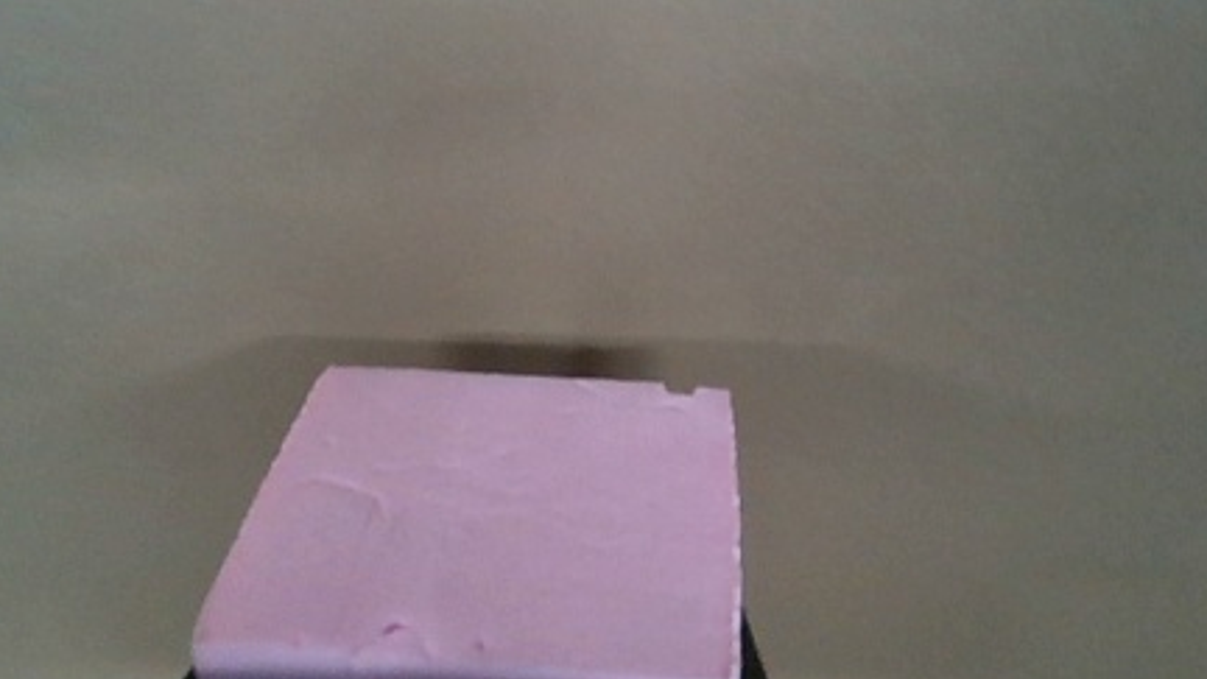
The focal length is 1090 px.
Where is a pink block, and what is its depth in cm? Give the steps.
Pixel: (467, 630)
Opposite edges: (196, 651), (736, 651)
Size in the image = 736 - 196 = 540 px
Physical size: about 6.0 cm
Depth = focal length * physical size / size in the image = 1090 * 6.0 / 540 = 12.1 cm
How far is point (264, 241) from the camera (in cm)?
18.4
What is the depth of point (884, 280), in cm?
18.3
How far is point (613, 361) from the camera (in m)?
0.19
